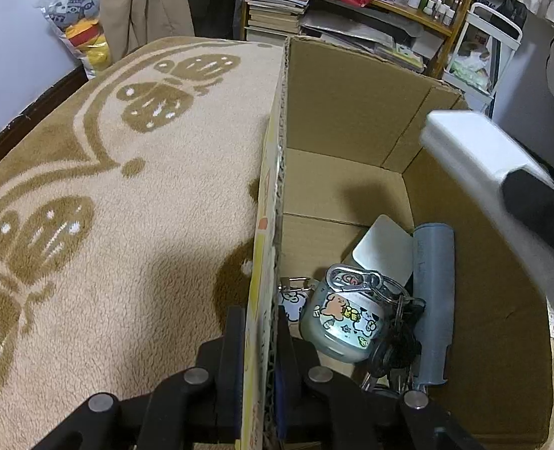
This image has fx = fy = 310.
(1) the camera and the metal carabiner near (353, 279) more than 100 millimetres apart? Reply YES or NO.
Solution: YES.
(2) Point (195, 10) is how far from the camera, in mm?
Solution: About 862 millimetres.
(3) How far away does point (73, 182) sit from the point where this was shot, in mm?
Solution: About 238 millimetres.
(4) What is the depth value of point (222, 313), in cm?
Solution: About 19.1 centimetres.
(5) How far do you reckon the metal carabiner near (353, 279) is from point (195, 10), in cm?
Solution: About 108.2 centimetres.
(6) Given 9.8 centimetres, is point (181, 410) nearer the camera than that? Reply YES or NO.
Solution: YES.
